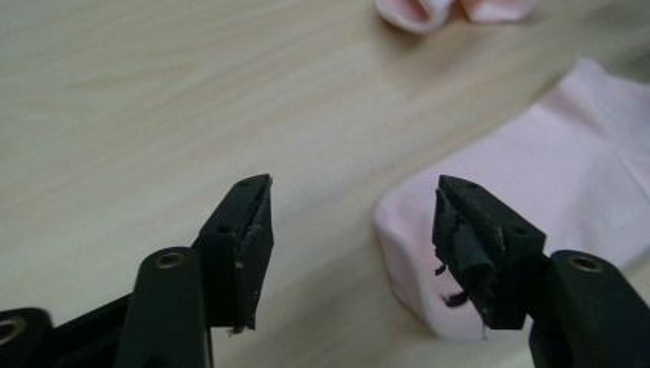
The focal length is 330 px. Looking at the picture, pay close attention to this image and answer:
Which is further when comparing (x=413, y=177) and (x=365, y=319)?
(x=413, y=177)

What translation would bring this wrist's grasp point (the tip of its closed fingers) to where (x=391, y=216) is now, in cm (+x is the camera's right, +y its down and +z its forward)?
(2.0, 0.7, 3.6)

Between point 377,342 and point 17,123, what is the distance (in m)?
0.204

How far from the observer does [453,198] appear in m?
0.093

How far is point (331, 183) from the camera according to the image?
156 millimetres

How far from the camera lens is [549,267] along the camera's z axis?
67 mm

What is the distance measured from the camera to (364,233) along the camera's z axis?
0.146 m

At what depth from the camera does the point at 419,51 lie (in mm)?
195

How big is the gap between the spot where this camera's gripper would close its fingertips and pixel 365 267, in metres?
0.039

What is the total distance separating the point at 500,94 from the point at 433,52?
1.77 inches

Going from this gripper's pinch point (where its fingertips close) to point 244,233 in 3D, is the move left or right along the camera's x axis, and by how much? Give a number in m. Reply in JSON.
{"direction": "left", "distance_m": 0.028}

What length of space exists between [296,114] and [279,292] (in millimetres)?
89

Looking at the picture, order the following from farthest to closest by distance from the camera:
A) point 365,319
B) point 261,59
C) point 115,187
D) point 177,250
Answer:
point 261,59 → point 115,187 → point 365,319 → point 177,250

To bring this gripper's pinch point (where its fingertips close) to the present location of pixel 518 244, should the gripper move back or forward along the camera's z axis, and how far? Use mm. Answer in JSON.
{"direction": "back", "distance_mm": 44}

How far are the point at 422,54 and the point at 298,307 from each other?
0.155m

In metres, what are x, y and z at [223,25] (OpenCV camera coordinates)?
(-0.062, -0.097, 0.202)

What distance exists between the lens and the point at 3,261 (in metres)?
0.139

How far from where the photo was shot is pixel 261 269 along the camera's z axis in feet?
0.295

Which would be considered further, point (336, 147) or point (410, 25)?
point (410, 25)

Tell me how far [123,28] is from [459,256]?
22.4 centimetres

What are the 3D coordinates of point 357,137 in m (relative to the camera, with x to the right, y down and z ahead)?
(0.016, -0.024, 0.168)

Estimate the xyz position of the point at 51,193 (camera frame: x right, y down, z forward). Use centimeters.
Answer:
(-12.7, 0.4, 15.2)

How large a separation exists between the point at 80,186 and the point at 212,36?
0.361ft

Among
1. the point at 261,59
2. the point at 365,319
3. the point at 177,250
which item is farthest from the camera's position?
the point at 261,59

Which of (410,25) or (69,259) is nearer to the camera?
(69,259)

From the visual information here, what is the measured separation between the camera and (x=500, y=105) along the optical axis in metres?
0.179

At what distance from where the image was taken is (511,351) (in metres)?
0.127
